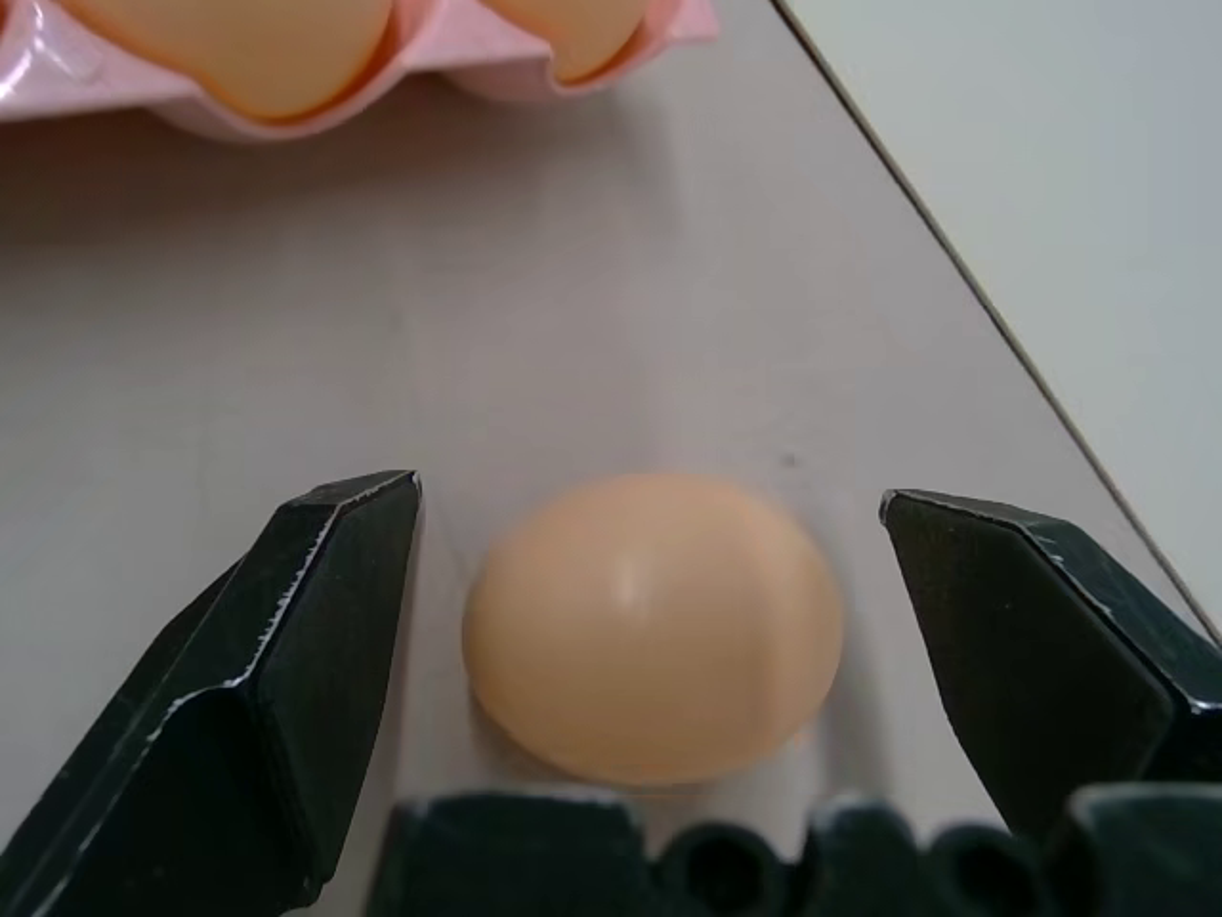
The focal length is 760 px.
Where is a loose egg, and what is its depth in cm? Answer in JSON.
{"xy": [653, 627], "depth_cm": 8.2}
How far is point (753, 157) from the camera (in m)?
0.156
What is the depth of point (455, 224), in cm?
12.4
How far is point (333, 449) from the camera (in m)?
0.103
